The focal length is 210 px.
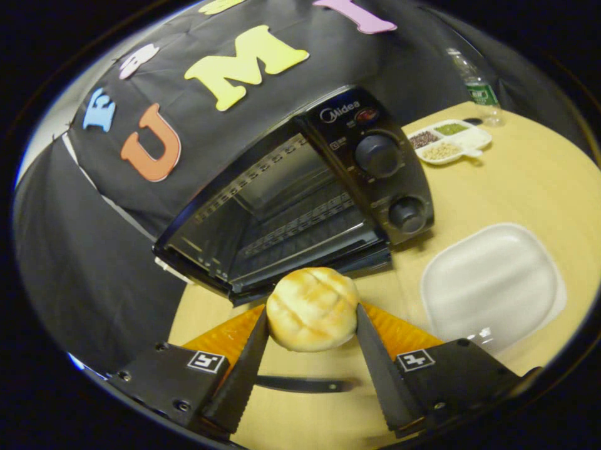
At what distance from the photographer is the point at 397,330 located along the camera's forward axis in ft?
0.29

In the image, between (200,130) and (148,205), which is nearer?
(200,130)

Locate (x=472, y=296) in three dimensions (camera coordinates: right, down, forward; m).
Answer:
(0.184, 0.087, 0.140)

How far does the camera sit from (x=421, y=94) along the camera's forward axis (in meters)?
0.41

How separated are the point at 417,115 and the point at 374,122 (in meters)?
0.55

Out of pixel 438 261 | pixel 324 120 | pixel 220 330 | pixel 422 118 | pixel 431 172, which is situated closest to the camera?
pixel 220 330

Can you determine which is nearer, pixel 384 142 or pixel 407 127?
pixel 384 142

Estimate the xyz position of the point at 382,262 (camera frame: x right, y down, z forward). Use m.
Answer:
(0.099, 0.051, 0.224)

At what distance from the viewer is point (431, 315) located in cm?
16.1

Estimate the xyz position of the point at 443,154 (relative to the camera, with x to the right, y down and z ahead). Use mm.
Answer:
(251, -144, 266)

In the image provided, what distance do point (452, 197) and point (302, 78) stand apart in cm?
54.4

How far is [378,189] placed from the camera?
0.17m

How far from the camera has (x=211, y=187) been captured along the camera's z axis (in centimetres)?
17.8

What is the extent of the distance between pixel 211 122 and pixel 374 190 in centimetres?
60.9

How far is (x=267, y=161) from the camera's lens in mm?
164

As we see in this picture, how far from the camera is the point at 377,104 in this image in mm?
117

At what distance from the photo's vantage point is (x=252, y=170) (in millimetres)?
171

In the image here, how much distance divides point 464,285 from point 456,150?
0.873ft

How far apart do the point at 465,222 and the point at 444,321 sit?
0.470 ft

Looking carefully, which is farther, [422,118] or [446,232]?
[422,118]

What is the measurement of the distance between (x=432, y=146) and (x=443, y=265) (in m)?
0.27

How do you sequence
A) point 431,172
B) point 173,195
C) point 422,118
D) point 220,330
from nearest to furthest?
point 220,330, point 431,172, point 422,118, point 173,195

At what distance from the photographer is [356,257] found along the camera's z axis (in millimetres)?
249
